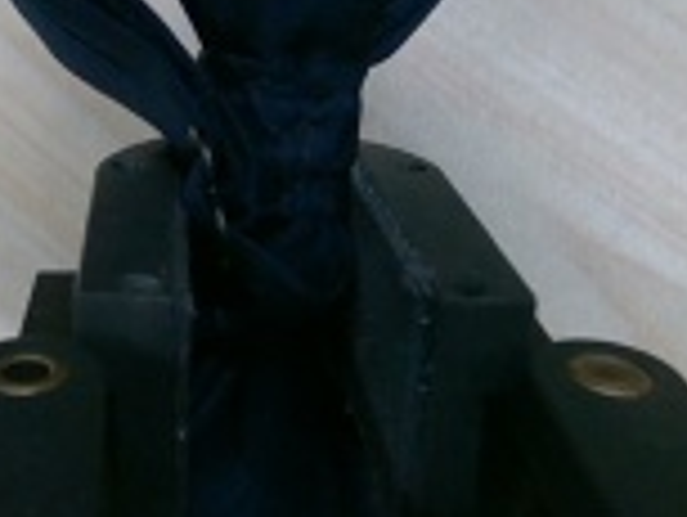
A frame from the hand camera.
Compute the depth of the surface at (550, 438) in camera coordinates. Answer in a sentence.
From the lens, the surface at (550, 438) is about 72 mm away.

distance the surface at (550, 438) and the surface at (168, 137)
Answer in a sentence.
The 3D distance between the surface at (550, 438) and the surface at (168, 137) comes to 44 mm.

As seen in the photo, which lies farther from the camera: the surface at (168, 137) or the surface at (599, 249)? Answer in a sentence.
Checking the surface at (168, 137) against the surface at (599, 249), the farther from the camera turns out to be the surface at (599, 249).

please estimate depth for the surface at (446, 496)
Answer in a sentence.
The distance between the lens and the surface at (446, 496) is 82 mm.

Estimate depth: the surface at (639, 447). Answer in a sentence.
As far as I can tell, the surface at (639, 447) is 69 mm from the camera.

